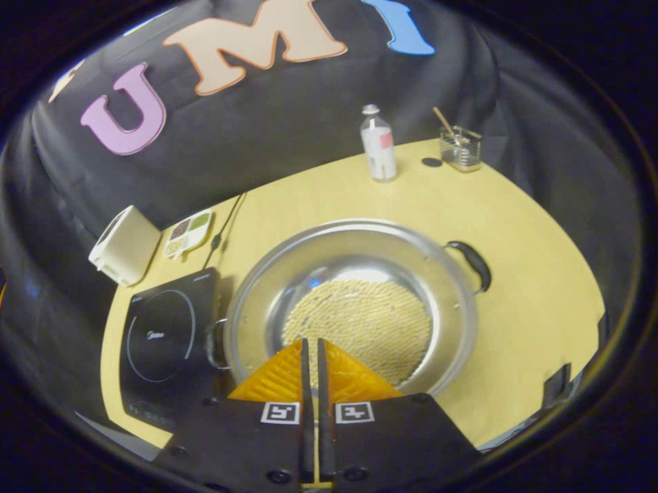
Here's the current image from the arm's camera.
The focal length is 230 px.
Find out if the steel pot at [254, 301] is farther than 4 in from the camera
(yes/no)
yes

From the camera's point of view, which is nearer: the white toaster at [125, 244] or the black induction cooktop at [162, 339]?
the black induction cooktop

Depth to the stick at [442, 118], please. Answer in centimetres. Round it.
roughly 40 cm

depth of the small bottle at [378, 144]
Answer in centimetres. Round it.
roughly 39 cm

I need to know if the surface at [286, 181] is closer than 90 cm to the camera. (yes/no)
yes

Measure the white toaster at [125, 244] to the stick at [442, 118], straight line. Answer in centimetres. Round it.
roughly 90 cm

